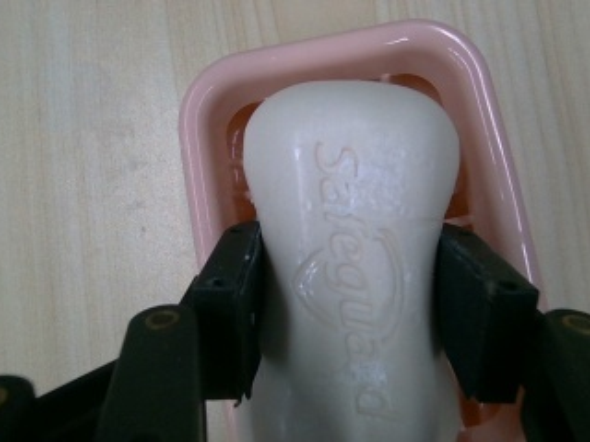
Work out how far the spot at pixel (308, 19) is from the camera's viewpoint. -> about 5.6 in
For this photo, is the pink soap dish located at (478, 139) or the spot at pixel (290, 411) closer to the camera? -> the spot at pixel (290, 411)
How far does the spot at pixel (306, 380) lie from the point of view of this shot? -> about 2.8 in
farther from camera: the spot at pixel (2, 339) or the spot at pixel (305, 133)? -> the spot at pixel (2, 339)
